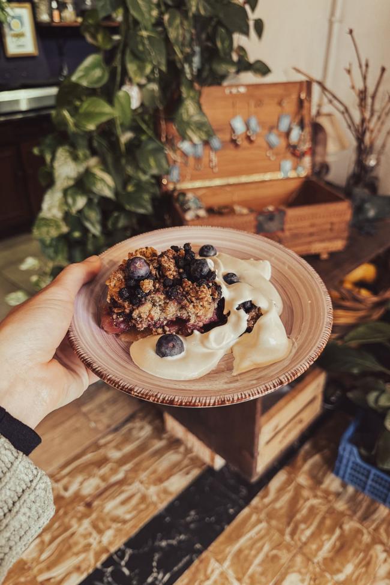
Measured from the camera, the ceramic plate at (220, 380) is forty-nine centimetres away.
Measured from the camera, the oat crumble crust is fifty-four centimetres away.
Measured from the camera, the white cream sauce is fifty-three centimetres away.
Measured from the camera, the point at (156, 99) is seventy-three centimetres away.
